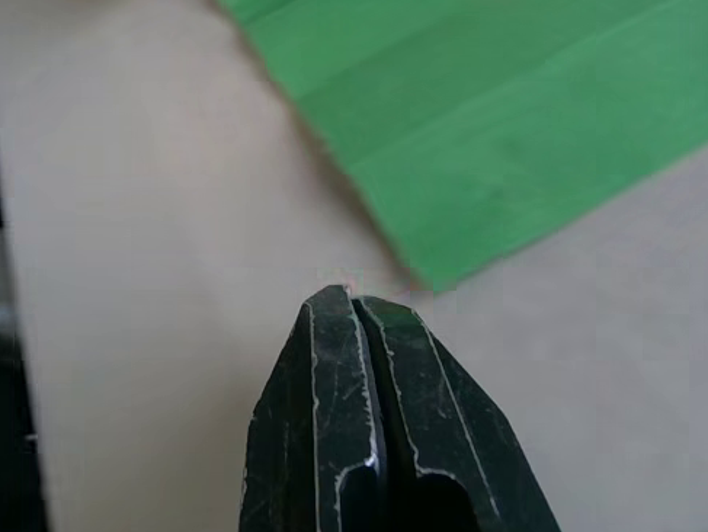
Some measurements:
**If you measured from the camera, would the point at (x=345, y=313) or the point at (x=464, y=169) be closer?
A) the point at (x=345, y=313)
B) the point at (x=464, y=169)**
A)

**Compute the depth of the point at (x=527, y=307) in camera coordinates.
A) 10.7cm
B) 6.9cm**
A)

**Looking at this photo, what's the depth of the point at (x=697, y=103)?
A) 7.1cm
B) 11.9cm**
B)

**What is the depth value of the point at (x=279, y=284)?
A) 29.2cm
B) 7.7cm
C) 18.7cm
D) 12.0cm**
D)

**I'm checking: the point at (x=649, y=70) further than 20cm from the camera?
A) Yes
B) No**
B)

